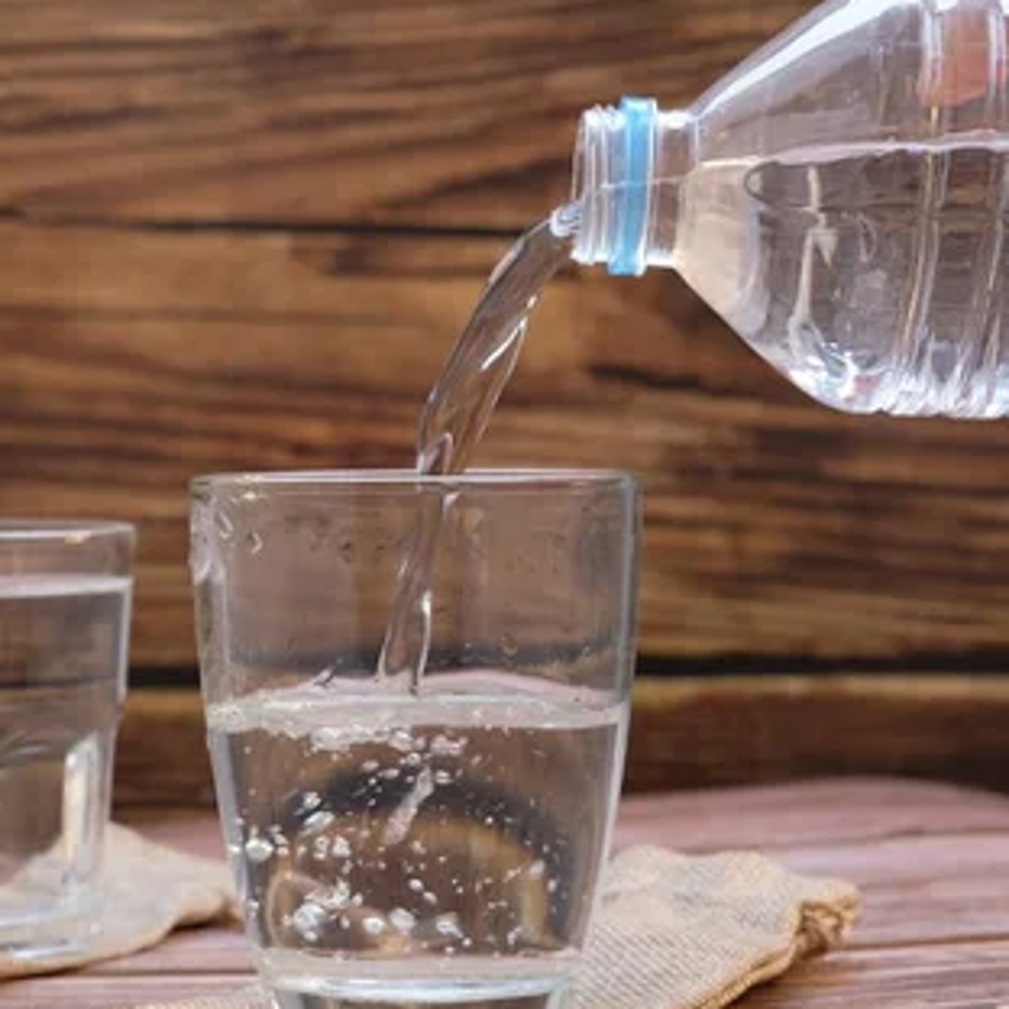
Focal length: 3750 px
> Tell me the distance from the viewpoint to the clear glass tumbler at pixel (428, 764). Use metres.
Close to 0.635 metres.
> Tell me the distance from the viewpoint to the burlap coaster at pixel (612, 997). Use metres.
Close to 0.677 metres.
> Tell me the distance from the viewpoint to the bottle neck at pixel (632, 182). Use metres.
Close to 0.687 metres.
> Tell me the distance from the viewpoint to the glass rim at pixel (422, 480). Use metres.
Close to 0.637 metres.
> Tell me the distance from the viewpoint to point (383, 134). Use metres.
Close to 0.958 metres.
